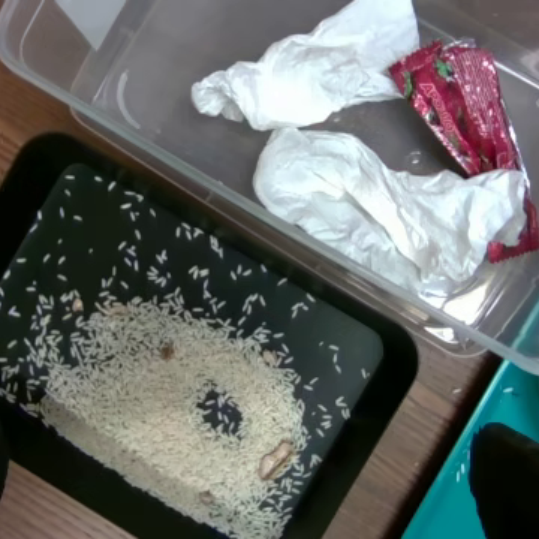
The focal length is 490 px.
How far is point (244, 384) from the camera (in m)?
0.319
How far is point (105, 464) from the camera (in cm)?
32.2
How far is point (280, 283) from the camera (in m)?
0.320
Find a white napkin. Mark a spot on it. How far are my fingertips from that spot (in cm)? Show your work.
Where the fingertips would meet: at (237, 442), depth ≈ 9.5 cm
White napkin: at (318, 74), depth ≈ 29.0 cm
Forward = object depth - fingertip depth = 29.0 - 9.5 = 19.5 cm
Right of the fingertips ≈ 4.6 cm
Down from the fingertips ≈ -15.1 cm
Straight-line distance = sqrt(forward^2 + right^2 + down^2) = sqrt(19.5^2 + 4.6^2 + (-15.1)^2) = 25.1 cm
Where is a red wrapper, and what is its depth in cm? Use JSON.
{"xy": [446, 80], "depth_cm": 28.1}
